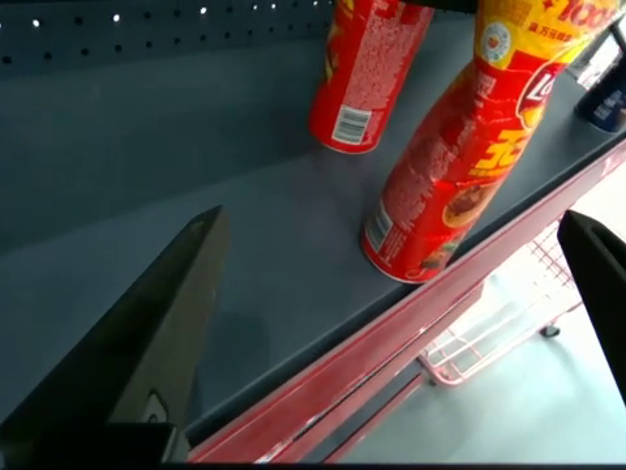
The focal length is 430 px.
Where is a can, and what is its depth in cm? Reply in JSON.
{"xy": [378, 26], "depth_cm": 29.2}
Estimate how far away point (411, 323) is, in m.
0.309
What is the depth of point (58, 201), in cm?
25.2
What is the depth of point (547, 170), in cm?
43.8
